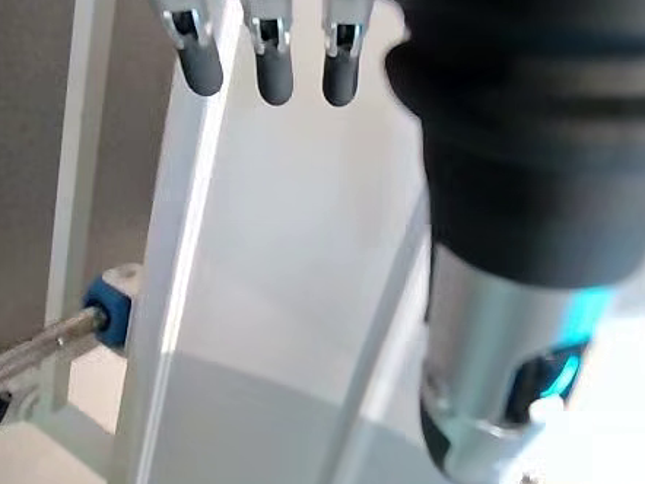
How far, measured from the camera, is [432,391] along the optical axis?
90 mm

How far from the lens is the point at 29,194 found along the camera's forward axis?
2.028 feet

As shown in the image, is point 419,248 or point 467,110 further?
point 419,248

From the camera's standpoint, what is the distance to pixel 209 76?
0.164m

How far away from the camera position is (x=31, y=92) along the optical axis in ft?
1.900

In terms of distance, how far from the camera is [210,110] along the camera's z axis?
216 mm

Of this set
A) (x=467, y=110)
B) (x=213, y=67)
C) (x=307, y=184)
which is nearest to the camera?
(x=467, y=110)

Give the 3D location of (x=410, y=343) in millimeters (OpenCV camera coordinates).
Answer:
(36, 42, 188)

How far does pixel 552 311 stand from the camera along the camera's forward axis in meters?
0.069

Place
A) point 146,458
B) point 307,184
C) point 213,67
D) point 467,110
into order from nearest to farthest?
point 467,110
point 213,67
point 307,184
point 146,458

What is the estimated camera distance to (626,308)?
0.157 metres

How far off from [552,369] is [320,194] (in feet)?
0.447

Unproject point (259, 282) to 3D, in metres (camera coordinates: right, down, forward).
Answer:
(-0.031, 0.020, 0.222)

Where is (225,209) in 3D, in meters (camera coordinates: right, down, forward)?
(-0.048, -0.016, 0.225)

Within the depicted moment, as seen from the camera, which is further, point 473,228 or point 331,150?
point 331,150

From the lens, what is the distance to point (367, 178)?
18.8 cm

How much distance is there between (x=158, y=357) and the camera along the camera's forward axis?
25.8cm

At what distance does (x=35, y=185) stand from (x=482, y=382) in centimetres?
68.9

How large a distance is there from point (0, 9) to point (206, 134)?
48.9 centimetres

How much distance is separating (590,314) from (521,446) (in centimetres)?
3.4

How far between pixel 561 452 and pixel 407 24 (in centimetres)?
18.4

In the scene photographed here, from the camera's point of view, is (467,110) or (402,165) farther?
(402,165)

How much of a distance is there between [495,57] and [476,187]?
0.017 meters
